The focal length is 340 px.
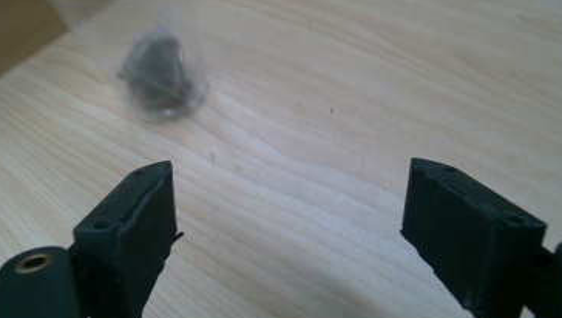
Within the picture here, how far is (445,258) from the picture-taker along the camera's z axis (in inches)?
3.16

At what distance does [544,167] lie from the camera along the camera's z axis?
162mm

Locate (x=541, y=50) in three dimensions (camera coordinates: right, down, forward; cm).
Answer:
(15.2, -6.4, 20.4)

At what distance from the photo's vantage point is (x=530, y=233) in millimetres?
64

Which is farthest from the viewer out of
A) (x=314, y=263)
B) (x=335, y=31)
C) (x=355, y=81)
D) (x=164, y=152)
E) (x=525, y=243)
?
(x=335, y=31)

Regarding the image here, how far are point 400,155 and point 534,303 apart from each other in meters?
0.106

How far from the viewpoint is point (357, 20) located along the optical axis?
0.226 metres

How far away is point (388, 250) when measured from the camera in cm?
14.2

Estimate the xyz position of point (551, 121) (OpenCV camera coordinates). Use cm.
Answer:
(13.6, -1.9, 17.6)

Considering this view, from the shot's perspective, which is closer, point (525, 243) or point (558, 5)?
point (525, 243)

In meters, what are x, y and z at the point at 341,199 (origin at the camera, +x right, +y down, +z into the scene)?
(0.028, 0.019, 0.155)

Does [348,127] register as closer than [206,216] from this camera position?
No

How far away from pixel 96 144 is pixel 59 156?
0.066ft

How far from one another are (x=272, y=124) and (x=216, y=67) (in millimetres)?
58

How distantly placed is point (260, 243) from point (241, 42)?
0.441ft

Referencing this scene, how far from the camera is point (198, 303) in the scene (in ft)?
0.434

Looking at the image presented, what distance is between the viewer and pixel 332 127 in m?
0.178

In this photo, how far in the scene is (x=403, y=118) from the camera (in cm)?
18.0

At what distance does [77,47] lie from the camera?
22.2 centimetres

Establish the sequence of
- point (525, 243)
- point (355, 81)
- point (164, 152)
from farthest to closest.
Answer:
point (355, 81) > point (164, 152) > point (525, 243)

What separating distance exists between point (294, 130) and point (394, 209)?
0.205 feet

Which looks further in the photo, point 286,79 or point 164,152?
point 286,79

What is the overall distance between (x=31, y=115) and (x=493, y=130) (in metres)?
0.254
